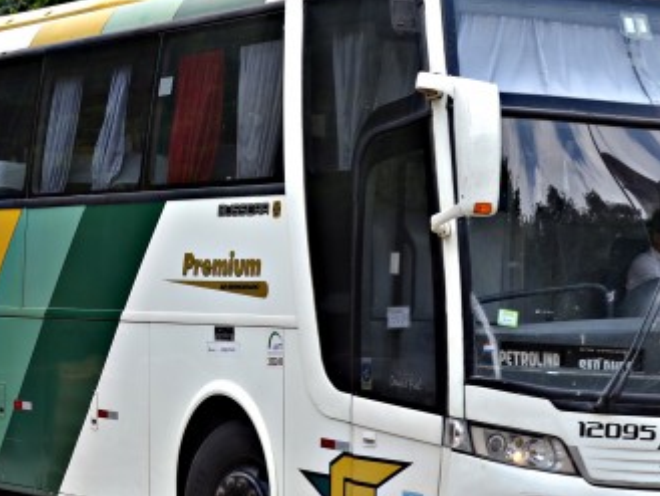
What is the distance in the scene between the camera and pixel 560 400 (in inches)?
398

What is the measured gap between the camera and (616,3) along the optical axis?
11.2 metres

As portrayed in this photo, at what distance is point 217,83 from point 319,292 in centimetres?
183

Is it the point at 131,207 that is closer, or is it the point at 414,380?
the point at 414,380

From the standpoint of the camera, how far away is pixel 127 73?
44.1ft

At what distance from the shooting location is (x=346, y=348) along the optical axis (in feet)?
36.3

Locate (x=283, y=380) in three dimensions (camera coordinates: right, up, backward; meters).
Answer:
(-0.25, -0.72, -11.54)

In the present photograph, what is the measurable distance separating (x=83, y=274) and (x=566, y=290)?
4.29 metres

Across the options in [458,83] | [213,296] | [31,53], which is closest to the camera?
[458,83]

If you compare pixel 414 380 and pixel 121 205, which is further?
pixel 121 205

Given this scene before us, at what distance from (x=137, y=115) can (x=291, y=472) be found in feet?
9.61

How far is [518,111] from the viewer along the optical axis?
10541mm

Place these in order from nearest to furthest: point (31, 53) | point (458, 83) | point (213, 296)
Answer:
1. point (458, 83)
2. point (213, 296)
3. point (31, 53)

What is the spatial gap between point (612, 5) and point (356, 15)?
1.36m

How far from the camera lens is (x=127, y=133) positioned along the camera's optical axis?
13.3m

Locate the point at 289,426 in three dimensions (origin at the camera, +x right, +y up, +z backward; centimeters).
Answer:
(-22, -97, -1144)

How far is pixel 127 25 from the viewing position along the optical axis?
44.5 ft

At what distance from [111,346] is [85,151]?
4.45ft

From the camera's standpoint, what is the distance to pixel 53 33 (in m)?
14.5

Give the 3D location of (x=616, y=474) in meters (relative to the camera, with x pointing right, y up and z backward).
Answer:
(1.38, -1.09, -10.17)

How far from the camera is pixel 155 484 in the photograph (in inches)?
501

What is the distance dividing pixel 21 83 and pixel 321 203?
4.14 meters
